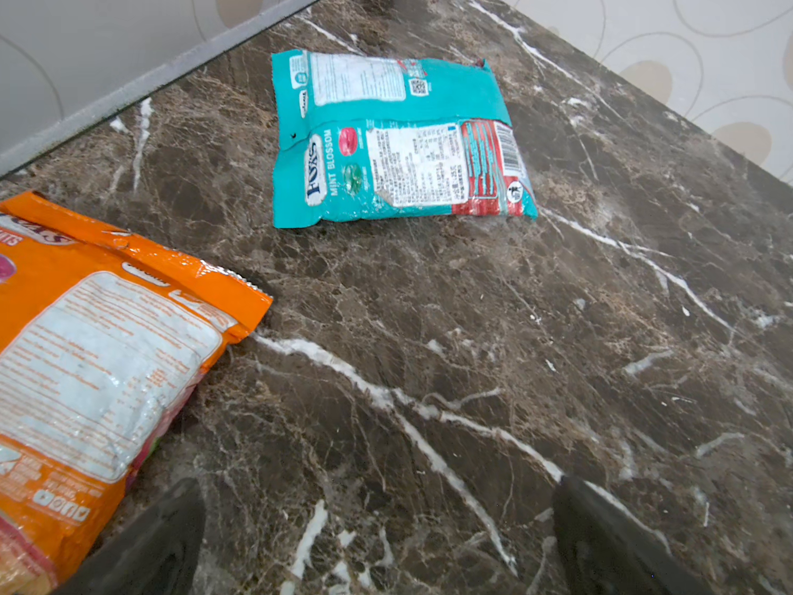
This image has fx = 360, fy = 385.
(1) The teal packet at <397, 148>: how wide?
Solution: around 15.0 centimetres
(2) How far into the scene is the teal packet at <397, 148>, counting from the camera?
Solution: around 21.6 centimetres
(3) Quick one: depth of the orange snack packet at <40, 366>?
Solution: around 12.4 centimetres
